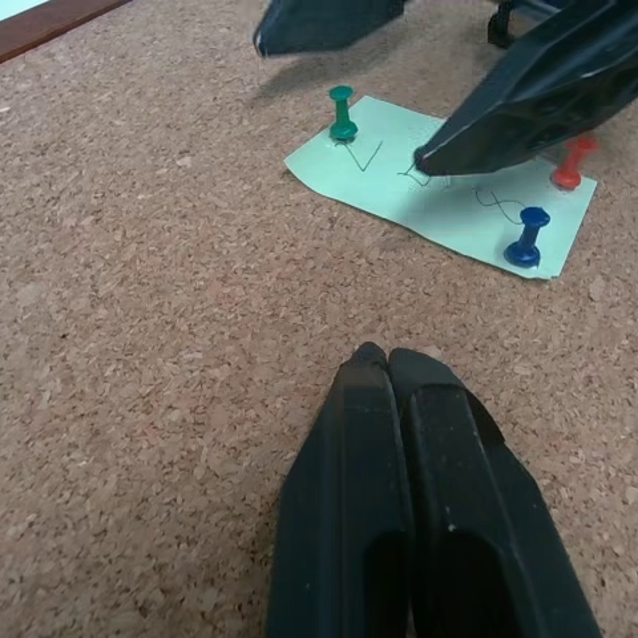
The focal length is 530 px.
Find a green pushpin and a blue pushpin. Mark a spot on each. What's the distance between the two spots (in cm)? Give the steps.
Green pushpin: pixel (342, 132), depth ≈ 15.2 cm
Blue pushpin: pixel (523, 253), depth ≈ 12.8 cm
Difference in the image plane ≈ 5.8 cm
Depth difference = 15.2 - 12.8 = 2.4 cm
Distance = sqrt(difference in the image plane^2 + depth difference^2) = sqrt(5.8^2 + 2.4^2) = 6.3 cm
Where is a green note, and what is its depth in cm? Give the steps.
Position in the image: (467, 213)
Edges: (319, 134), (574, 235)
Apparent size = sqrt((574 - 319)^2 + (235 - 134)^2) = 274 px
Physical size ≈ 7.7 cm
Depth = focal length * physical size / apparent size = 530 * 7.7 / 274 = 14.9 cm
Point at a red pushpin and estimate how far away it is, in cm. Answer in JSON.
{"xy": [566, 176], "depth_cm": 14.7}
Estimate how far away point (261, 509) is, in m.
0.090
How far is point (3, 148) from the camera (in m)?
0.141
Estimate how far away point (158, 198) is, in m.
0.134
